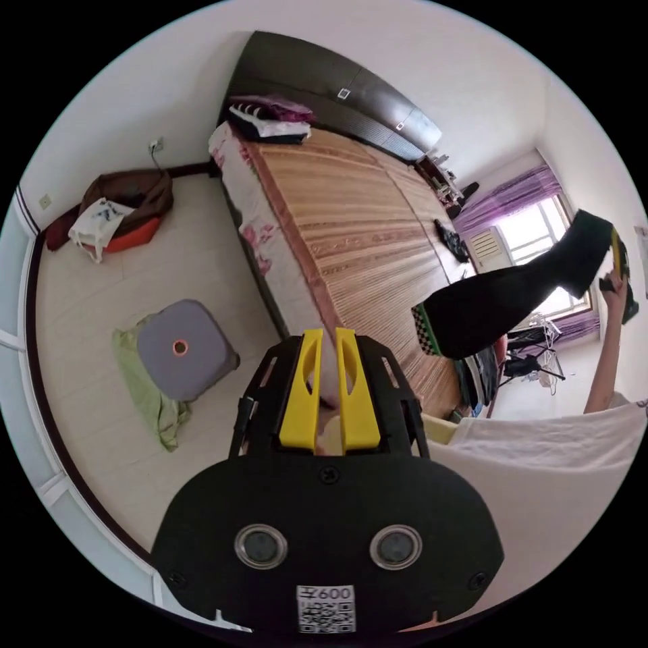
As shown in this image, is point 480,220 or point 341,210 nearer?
point 341,210

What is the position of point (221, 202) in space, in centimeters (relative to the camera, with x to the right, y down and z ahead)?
(-72.4, -87.1, 102.0)

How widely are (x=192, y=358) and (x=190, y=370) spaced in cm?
4.6

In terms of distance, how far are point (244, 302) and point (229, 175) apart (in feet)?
2.180

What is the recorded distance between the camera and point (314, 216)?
657 millimetres

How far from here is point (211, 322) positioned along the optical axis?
62.3cm

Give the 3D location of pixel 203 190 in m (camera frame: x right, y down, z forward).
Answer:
(-0.873, -0.982, 0.960)

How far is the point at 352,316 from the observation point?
2.121 ft

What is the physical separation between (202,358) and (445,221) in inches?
85.82

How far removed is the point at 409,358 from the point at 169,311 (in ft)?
3.106

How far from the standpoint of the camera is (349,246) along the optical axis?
0.714m

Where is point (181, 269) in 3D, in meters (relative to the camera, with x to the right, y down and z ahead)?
(-0.805, -0.327, 0.840)

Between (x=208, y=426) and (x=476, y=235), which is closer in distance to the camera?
(x=208, y=426)

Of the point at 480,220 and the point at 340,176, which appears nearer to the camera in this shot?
the point at 340,176

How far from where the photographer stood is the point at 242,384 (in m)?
0.911

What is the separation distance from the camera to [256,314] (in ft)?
3.352

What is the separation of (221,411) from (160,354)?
454mm

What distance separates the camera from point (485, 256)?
301.1 cm

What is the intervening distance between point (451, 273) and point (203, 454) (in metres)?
1.917

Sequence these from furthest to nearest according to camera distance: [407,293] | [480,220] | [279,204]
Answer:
1. [480,220]
2. [407,293]
3. [279,204]

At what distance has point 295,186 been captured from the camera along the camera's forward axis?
0.641m

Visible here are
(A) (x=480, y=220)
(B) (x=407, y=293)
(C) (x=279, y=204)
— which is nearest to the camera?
(C) (x=279, y=204)

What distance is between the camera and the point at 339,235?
2.295 ft
